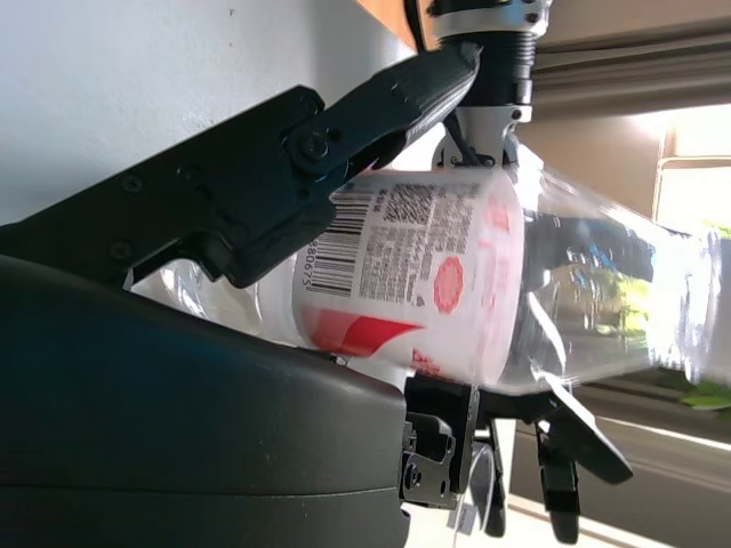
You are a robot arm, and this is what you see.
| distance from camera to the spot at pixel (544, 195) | 97 mm |
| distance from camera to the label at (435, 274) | 97 mm |
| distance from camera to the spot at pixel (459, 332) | 95 mm |
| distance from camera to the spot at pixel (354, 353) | 114 mm |
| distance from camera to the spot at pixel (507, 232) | 93 mm |
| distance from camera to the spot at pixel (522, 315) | 93 mm |
